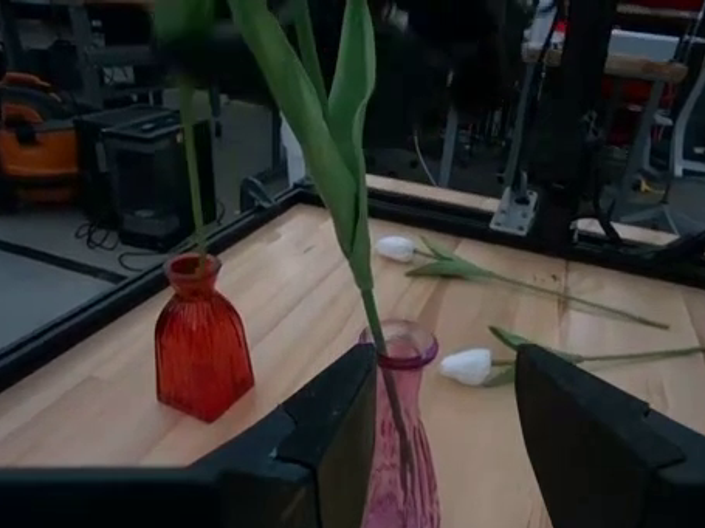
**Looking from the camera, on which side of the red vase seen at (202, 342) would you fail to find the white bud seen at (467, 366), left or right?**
Left

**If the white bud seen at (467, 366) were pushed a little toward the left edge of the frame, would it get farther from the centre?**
No

